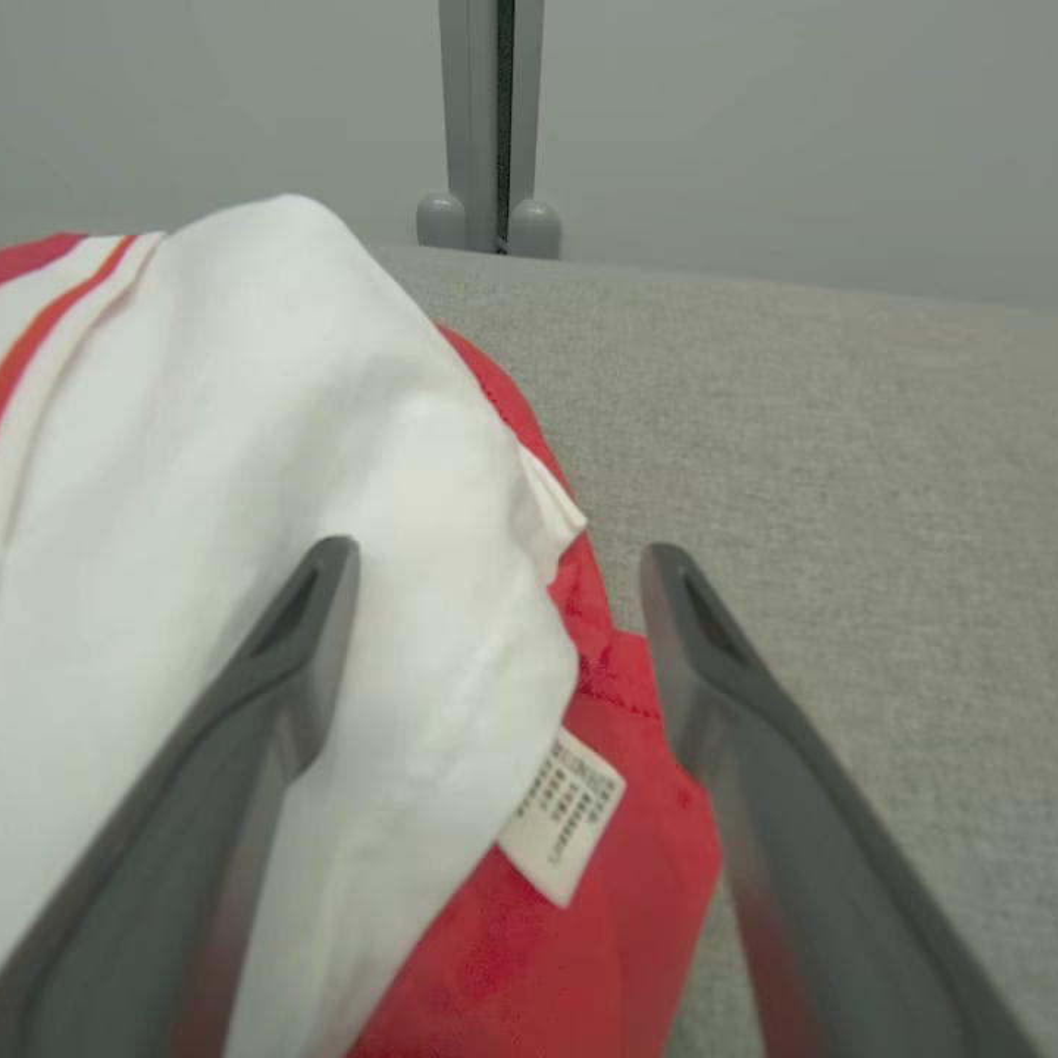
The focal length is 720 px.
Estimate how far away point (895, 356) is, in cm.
23.4
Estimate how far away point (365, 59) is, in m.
0.46
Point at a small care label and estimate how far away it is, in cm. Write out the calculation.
Location: (563, 813)
Edges: (527, 880), (597, 754)
Span in pixels = √((597 − 527)² + (880 − 754)²) = 144 px
Actual span ≈ 2.4 cm
Distance from the camera = focal length × actual span ÷ span in pixels = 720 × 2.4 ÷ 144 = 12.0 cm
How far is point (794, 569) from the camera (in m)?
0.17
